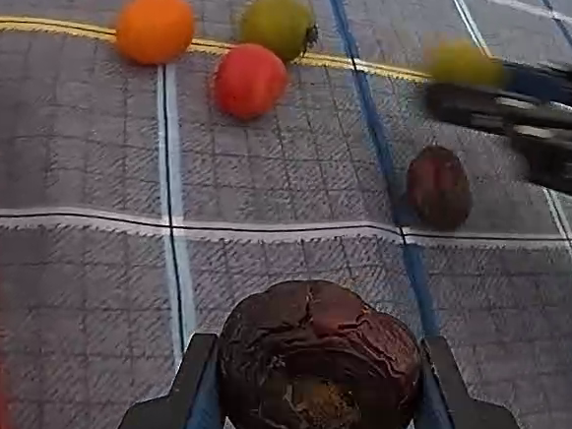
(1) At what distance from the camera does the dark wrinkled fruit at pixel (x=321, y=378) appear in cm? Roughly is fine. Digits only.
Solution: 10
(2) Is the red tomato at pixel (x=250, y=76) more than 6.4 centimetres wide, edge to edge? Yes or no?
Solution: no
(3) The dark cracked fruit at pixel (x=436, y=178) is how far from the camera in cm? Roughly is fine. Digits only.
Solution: 27
